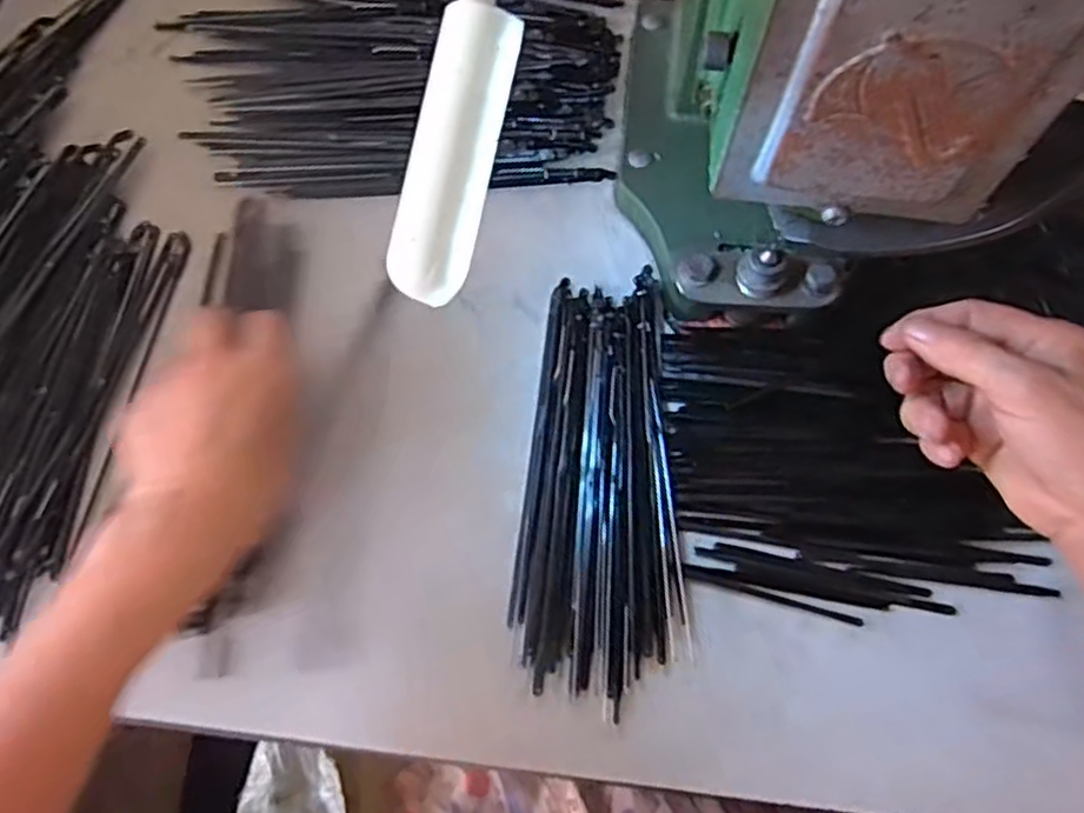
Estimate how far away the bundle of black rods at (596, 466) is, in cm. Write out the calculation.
Endpoints: (610, 296), (610, 716)
Actual span ≈ 20.3 cm
Span in the image = 716 - 296 = 420 px
Focal length ≈ 770 px
Depth = focal length × actual span / span in the image = 770 × 20.3 / 420 = 37.2 cm
